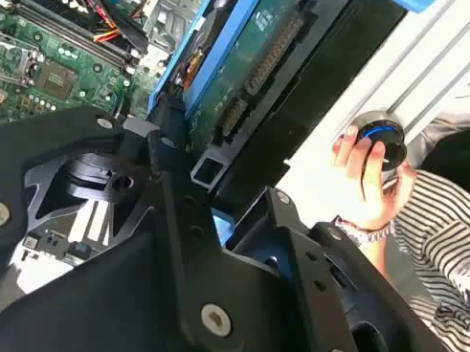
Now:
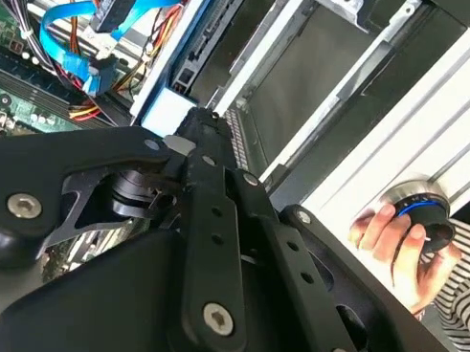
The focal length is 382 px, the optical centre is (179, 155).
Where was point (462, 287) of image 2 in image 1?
[431, 231]
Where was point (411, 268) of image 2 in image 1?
[375, 178]
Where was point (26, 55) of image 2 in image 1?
out of view
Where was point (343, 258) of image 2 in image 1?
on the gripper
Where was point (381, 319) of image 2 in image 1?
on the gripper
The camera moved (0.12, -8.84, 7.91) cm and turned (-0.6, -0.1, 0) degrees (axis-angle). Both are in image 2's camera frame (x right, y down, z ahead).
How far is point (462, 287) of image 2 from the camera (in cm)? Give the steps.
Same point in image 1: (431, 231)
Lens distortion: too large to triangulate
Estimated depth: about 62.5 cm
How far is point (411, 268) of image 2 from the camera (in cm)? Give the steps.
Same point in image 1: (375, 178)
Lens distortion: small
Without the rotation = (375, 178) rotated by (0.6, 0.1, 0) degrees = (376, 174)
Disparity in y = 174 - 268 = -94 px
Pixels from centre = 174 - 155 = 19 px
Depth = (focal length * move down - pixels from centre * move ahead) / disparity = (382 * (-8.84) - 19 * 7.91) / (-94) = (-3376.88 - 150.29) / (-94) = -3527.17 / (-94) = 37.5 cm
